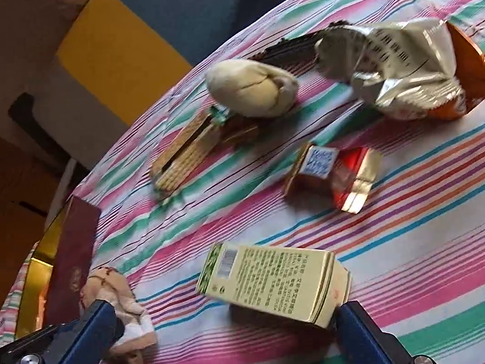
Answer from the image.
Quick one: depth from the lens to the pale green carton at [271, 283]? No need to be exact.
Estimated at 12cm.
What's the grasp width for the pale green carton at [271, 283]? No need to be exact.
It's about 3cm across.
